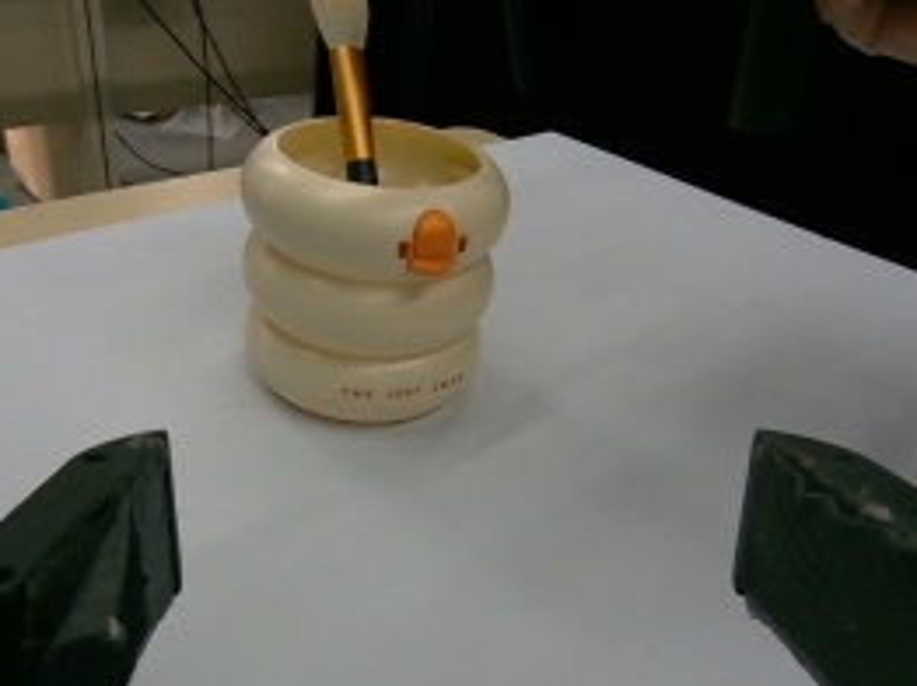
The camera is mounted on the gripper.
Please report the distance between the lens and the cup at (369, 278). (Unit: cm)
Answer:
26.9 cm.
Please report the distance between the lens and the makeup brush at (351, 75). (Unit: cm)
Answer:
30.5 cm.
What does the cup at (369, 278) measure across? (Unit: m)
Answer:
0.095 m.
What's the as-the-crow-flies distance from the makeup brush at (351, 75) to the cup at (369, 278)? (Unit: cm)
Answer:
9.7 cm.
